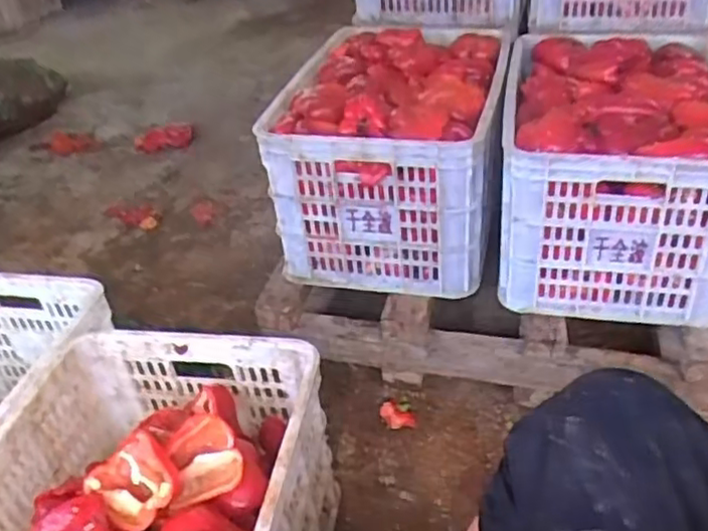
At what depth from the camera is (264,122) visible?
108.8 cm

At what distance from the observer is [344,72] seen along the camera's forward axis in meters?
1.235

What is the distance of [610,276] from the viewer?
1.013 meters

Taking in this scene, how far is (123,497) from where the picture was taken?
0.742 metres

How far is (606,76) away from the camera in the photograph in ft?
3.649

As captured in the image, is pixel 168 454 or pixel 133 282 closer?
pixel 168 454

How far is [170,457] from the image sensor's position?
2.579ft

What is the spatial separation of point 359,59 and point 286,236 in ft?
1.276

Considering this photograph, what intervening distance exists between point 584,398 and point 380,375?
0.642 metres

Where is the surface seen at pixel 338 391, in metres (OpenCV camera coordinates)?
(-0.027, 0.225, 1.217)

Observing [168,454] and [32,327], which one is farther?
[32,327]

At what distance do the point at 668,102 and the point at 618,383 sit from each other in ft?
2.073

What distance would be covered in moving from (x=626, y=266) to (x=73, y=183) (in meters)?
1.494

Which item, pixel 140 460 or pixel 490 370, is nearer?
pixel 140 460

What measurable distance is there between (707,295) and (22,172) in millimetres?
1871

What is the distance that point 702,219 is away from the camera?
91.8cm

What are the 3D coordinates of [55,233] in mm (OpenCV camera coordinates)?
(-730, -78, 1712)

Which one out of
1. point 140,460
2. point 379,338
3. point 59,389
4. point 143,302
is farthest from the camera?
point 143,302

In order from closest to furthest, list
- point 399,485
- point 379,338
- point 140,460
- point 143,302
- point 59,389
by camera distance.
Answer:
point 140,460, point 59,389, point 399,485, point 379,338, point 143,302

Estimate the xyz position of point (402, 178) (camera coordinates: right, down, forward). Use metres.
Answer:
(0.075, -0.132, 1.032)

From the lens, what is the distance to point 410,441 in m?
1.096

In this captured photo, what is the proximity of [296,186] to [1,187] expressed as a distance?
1226 mm

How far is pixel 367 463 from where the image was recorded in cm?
107.1
